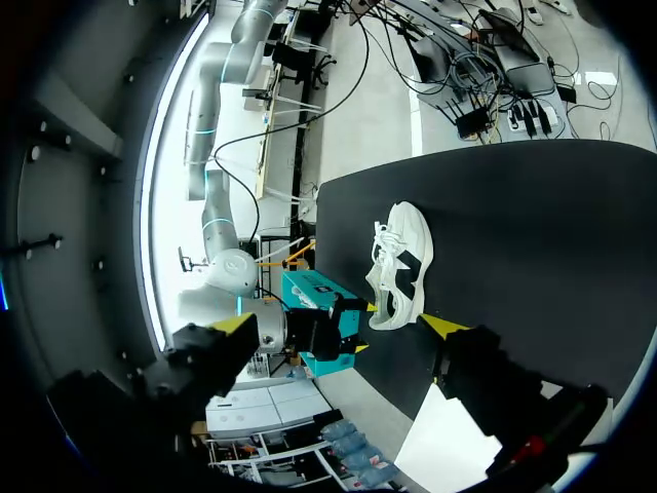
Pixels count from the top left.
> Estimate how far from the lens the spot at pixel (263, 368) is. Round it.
303 cm
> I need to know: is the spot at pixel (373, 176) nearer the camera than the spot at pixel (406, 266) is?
no
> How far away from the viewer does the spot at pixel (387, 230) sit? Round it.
48 cm
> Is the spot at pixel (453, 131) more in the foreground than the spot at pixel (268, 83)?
yes
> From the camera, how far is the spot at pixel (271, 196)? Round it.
330 cm
